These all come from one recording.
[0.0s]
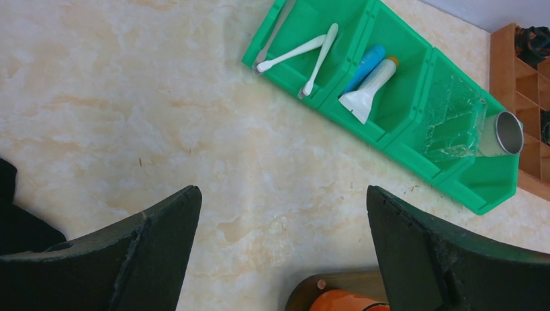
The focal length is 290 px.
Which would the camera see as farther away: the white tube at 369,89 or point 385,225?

the white tube at 369,89

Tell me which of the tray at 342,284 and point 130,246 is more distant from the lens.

the tray at 342,284

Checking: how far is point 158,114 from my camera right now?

about 34.6 centimeters

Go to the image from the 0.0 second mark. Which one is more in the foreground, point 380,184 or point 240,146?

point 240,146

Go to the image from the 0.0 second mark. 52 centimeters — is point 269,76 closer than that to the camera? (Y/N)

Y

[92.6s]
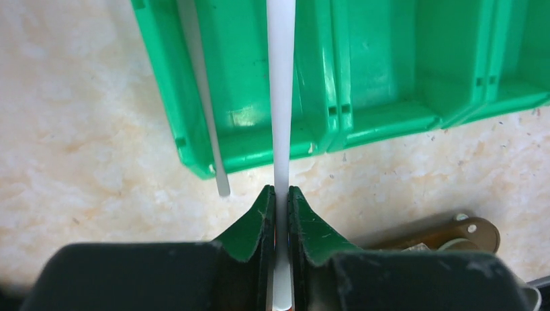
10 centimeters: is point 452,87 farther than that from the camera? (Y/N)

Y

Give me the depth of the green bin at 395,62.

about 28.3 centimeters

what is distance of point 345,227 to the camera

about 9.0 centimeters

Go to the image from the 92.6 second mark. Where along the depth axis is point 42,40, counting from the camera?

about 23.6 centimeters

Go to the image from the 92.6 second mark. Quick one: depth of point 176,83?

about 19.8 centimeters

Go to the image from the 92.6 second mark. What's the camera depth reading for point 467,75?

about 22.3 centimeters

